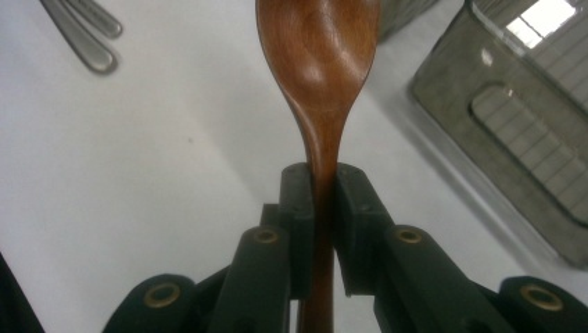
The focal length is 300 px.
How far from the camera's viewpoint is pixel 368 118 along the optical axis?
0.637 feet

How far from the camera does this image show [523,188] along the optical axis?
16.2 cm

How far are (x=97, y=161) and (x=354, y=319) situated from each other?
183 mm

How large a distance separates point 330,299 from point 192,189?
123mm

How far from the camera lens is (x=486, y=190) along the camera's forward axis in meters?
0.18

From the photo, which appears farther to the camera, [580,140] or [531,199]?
[531,199]

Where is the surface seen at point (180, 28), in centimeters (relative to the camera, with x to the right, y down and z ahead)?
(-7.8, -9.6, 20.9)

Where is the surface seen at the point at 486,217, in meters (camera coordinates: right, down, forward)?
(0.116, 0.030, 0.181)

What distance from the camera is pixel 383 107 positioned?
19.6 centimetres

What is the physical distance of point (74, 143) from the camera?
0.631 feet

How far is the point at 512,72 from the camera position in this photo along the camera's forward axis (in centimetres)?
12.5

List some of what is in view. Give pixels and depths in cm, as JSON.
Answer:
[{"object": "wooden spoon", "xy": [321, 61], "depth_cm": 7.7}]

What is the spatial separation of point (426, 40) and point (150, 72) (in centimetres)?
18.8

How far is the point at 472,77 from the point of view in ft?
0.47

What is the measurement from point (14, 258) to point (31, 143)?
71mm

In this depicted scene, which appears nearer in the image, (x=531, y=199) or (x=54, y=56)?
(x=531, y=199)

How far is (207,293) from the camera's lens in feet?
0.20

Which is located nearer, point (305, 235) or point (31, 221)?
point (305, 235)
